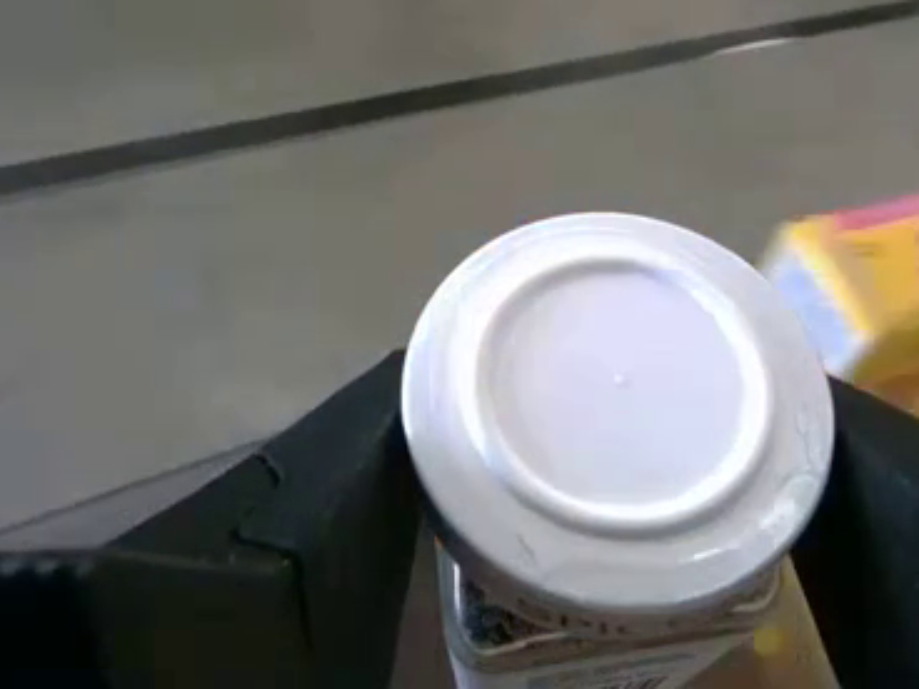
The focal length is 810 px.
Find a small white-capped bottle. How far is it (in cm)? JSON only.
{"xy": [615, 428], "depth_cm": 8.2}
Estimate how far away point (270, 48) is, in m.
1.774
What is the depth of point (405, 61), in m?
1.809
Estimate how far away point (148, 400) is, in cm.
120.1
